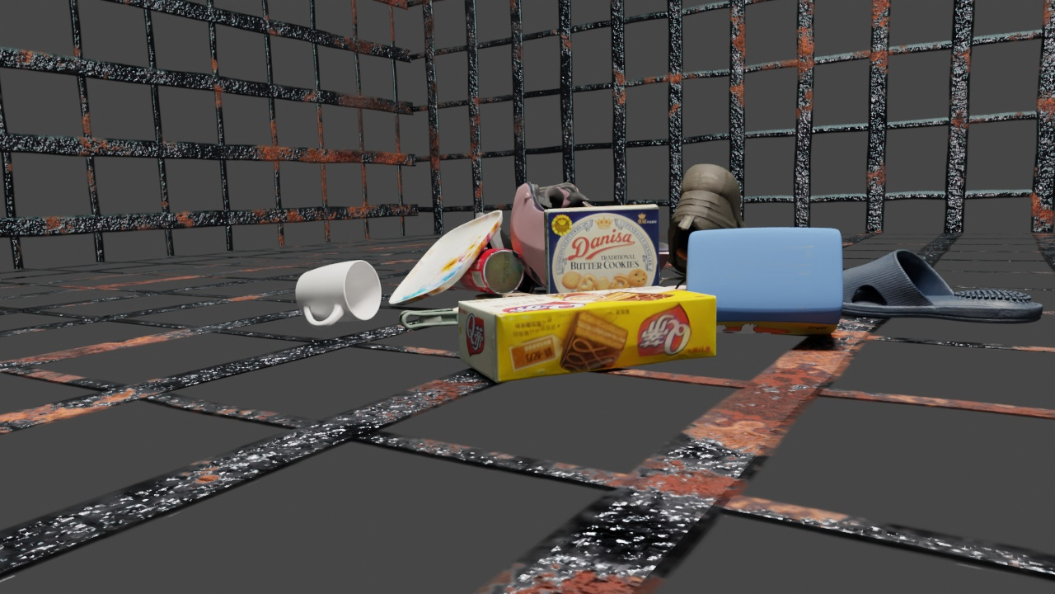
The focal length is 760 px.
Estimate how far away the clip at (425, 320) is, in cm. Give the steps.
Opposite edges: (399, 321), (457, 317)
Real span across the view ≈ 7.4 cm
Apparent span = √((457 − 399)² + (321 − 317)²) = 58 px
Depth = focal length × real span ÷ apparent span = 760 × 7.4 ÷ 58 = 97.0 cm
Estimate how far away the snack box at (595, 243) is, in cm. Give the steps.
Opposite edges: (546, 248), (659, 248)
Real span across the view ≈ 14.6 cm
Apparent span = 659 − 546 = 113 px
Depth = focal length × real span ÷ apparent span = 760 × 14.6 ÷ 113 = 98.2 cm
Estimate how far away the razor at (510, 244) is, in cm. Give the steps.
Opposite edges: (514, 214), (514, 291)
Real span across the view ≈ 12.6 cm
Apparent span = 291 − 214 = 77 px
Depth = focal length × real span ÷ apparent span = 760 × 12.6 ÷ 77 = 124.4 cm
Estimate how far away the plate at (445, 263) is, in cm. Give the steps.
Opposite edges: (389, 302), (501, 211)
Real span across the view ≈ 22.5 cm
Apparent span = √((501 − 389)² + (302 − 211)²) = 144 px
Depth = focal length × real span ÷ apparent span = 760 × 22.5 ÷ 144 = 118.8 cm
